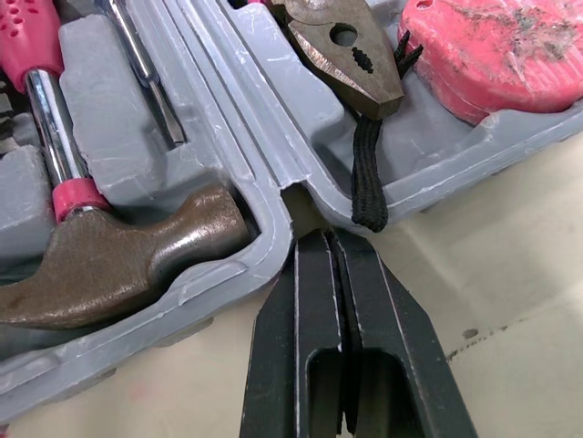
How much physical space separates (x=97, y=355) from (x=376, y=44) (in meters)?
0.111

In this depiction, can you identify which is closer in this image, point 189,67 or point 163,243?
point 163,243

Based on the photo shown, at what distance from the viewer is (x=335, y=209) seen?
8.4 cm

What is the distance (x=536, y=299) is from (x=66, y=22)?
17.1 centimetres

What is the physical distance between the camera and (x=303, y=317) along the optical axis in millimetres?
63

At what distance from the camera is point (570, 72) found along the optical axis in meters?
0.093

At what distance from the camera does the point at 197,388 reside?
0.285ft

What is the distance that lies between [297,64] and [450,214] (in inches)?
2.44

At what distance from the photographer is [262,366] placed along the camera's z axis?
0.187ft

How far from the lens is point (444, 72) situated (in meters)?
0.102

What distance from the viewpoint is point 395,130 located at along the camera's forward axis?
10.6 centimetres

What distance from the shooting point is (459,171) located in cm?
9.2

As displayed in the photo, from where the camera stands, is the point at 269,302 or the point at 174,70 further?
the point at 174,70

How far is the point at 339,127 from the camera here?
0.099 metres

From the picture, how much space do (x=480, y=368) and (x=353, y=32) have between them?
0.101 m

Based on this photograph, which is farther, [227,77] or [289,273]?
[227,77]

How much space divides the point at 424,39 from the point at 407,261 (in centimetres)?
6.6

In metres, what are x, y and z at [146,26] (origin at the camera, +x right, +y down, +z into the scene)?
(-0.047, -0.061, 0.113)

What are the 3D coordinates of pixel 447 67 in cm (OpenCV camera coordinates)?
(4.5, -4.3, 10.1)

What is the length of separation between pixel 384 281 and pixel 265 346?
1.15 inches

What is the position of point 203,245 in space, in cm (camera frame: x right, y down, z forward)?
(-2.1, 0.6, 8.4)
